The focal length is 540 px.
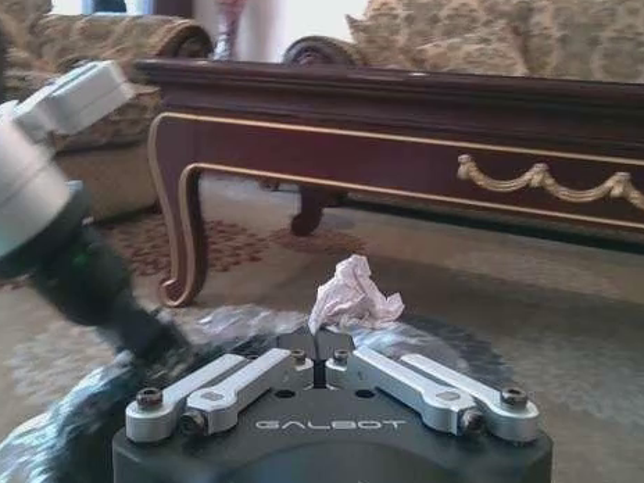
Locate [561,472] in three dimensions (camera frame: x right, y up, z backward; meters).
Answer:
(0.316, -0.306, -0.752)

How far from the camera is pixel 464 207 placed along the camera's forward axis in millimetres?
891

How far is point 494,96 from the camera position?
2.672ft

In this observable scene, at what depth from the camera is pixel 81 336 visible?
0.975 m

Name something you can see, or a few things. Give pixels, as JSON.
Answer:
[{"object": "crumpled white tissue", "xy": [354, 294]}]

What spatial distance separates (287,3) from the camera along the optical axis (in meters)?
2.965

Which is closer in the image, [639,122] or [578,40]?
[639,122]

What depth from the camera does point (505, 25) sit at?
2354 millimetres

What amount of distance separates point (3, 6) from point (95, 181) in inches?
30.73

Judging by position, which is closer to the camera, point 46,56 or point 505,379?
point 505,379

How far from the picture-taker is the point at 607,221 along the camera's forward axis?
825mm

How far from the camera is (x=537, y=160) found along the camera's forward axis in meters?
0.835

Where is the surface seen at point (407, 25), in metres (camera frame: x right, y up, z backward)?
(0.391, 0.995, -2.486)

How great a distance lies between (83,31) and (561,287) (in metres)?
1.695

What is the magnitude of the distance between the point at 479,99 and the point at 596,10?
73.11 inches

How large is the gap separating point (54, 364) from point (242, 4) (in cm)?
252.9

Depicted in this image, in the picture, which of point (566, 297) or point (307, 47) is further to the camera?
point (307, 47)

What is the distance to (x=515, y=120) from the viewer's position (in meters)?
0.828
